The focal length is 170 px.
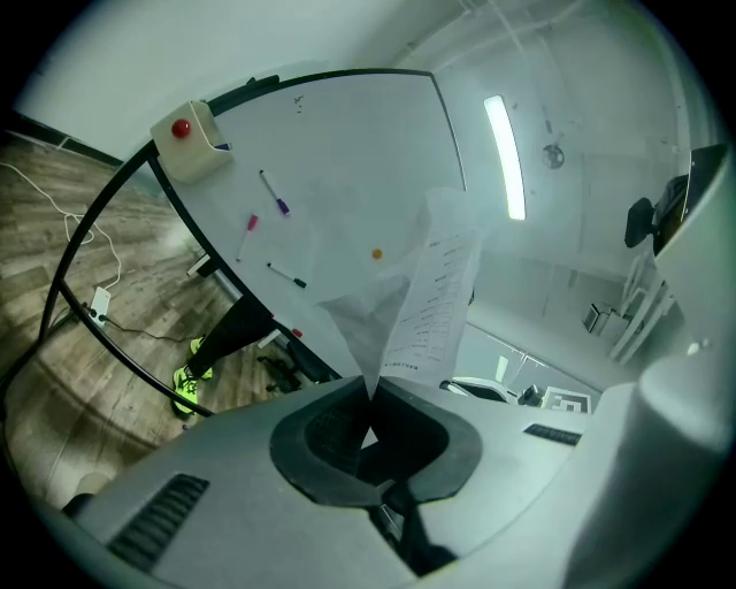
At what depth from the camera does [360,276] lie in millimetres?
557

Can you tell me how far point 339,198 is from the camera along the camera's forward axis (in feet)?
1.417

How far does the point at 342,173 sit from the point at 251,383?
186.4 cm

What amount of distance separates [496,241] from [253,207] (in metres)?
2.482

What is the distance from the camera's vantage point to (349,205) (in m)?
0.452

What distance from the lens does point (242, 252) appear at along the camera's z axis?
1.182ft

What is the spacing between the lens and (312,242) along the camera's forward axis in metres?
0.441

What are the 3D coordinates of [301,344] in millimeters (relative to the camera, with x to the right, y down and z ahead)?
(-216, 167, 538)

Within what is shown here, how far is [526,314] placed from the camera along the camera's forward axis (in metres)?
1.824

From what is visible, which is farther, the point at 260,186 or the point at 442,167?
the point at 442,167

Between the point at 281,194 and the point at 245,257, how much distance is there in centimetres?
17.4

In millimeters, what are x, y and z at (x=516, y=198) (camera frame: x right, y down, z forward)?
(1502, -963, 1295)

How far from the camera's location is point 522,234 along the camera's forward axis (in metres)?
1.543

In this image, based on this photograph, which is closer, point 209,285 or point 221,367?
point 221,367

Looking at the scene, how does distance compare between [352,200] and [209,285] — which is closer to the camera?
[352,200]

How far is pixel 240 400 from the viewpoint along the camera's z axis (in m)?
1.101

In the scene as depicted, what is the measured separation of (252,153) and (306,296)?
39.3cm
